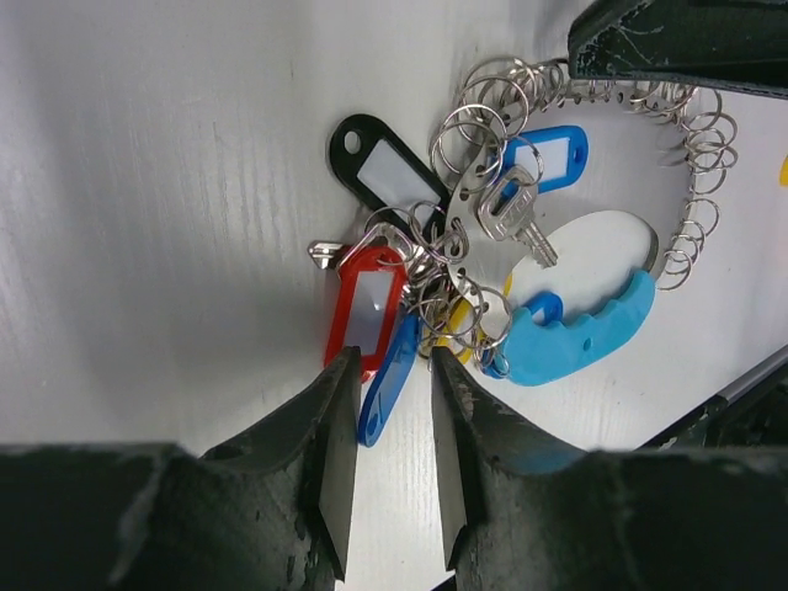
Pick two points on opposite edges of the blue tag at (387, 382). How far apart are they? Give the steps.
Real span ≈ 4.3 cm
Endpoints: (359, 444), (417, 319)
Span in pixels = √((417 − 359)² + (444 − 319)²) = 138 px
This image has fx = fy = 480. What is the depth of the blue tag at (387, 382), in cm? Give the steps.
Depth = focal length × real span ÷ span in pixels = 480 × 4.3 ÷ 138 = 15.0 cm
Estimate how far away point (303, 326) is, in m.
0.141
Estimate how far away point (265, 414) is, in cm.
14.2
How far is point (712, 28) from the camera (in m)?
0.132
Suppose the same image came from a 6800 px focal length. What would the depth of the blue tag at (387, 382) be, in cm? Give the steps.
Depth = focal length × real span ÷ span in pixels = 6800 × 4.3 ÷ 138 = 211.9 cm
